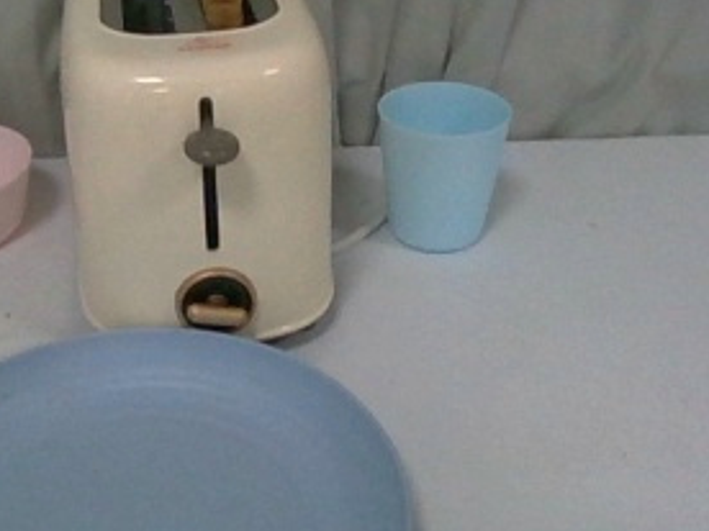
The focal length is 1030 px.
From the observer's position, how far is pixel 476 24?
0.68 metres

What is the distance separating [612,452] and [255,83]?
0.24m

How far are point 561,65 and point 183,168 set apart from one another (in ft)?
1.15

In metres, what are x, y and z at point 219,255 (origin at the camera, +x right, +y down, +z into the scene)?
(-0.066, -0.005, 0.491)

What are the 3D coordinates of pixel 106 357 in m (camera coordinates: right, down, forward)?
(-0.123, 0.046, 0.498)

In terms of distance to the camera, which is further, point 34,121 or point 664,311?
point 34,121

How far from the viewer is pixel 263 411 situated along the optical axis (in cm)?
48.7

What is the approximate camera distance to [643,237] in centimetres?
66.1

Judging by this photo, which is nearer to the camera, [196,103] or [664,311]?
[196,103]

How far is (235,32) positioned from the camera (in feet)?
1.56

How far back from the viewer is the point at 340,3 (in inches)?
26.16

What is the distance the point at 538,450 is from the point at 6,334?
0.28 meters

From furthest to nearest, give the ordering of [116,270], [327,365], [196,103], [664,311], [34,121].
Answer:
[34,121], [664,311], [327,365], [116,270], [196,103]

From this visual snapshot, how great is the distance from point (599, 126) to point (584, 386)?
0.953ft

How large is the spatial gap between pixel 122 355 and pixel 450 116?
0.27 m

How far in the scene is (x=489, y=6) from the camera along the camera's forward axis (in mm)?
676

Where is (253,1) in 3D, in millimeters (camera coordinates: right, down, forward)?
(-53, -137, 523)

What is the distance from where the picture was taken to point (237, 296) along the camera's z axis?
0.50 metres

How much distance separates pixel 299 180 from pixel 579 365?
17.9cm

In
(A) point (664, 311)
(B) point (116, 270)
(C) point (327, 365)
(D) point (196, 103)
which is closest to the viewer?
(D) point (196, 103)

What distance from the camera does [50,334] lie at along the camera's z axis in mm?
545

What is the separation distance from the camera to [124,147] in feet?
1.50

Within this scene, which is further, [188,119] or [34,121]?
[34,121]
